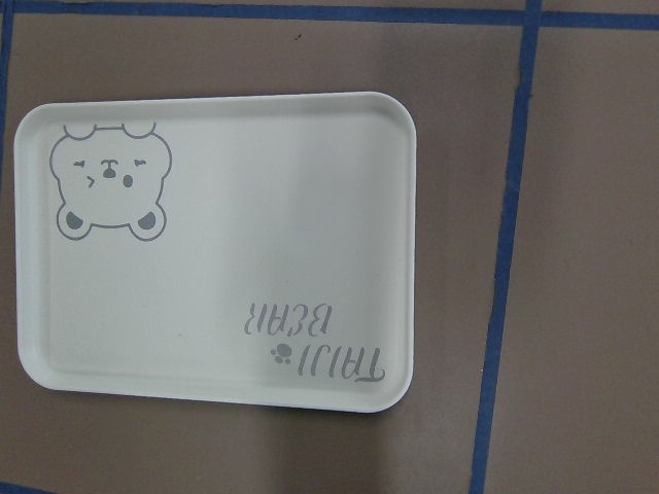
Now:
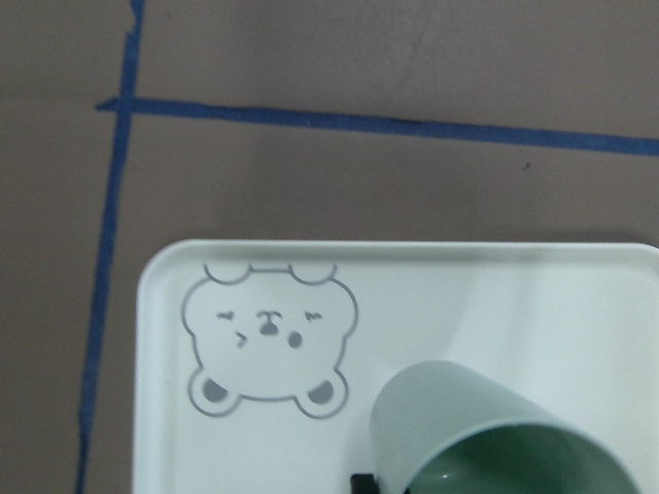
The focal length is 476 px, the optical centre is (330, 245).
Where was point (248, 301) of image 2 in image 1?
[94, 152]
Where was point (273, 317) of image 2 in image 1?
[112, 164]
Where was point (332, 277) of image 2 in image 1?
[152, 131]
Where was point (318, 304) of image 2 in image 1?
[143, 153]
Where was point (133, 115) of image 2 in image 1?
[14, 14]
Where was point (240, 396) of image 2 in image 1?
[91, 224]
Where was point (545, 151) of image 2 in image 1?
[313, 23]
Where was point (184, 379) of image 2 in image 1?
[53, 212]
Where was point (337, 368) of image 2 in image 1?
[157, 202]
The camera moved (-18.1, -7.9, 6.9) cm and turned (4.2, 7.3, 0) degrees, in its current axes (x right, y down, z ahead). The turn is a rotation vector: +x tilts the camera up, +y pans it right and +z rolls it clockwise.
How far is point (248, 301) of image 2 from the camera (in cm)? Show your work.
In image 1: (94, 152)
Lens distortion: small
Corrected for the turn = (94, 152) rotated by (-4.2, -7.3, 0) degrees = (16, 182)
Shift in x = 16 − 248 = -232 px
Pixels from centre = 16 − 330 = -314 px
Depth = (focal length × move right − pixels from centre × move ahead) ÷ shift = (476 × (-18.1) − (-314) × 6.9) ÷ (-232) = (-8615.6 − (-2166.6)) ÷ (-232) = -6449 ÷ (-232) = 27.8 cm
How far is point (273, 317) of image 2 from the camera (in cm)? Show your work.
In image 1: (112, 164)
Lens distortion: small
Corrected for the turn = (112, 164) rotated by (-4.2, -7.3, 0) degrees = (36, 195)
Shift in x = 36 − 273 = -237 px
Pixels from centre = 36 − 330 = -294 px
Depth = (focal length × move right − pixels from centre × move ahead) ÷ shift = (476 × (-18.1) − (-294) × 6.9) ÷ (-237) = (-8615.6 − (-2028.6)) ÷ (-237) = -6587 ÷ (-237) = 27.8 cm
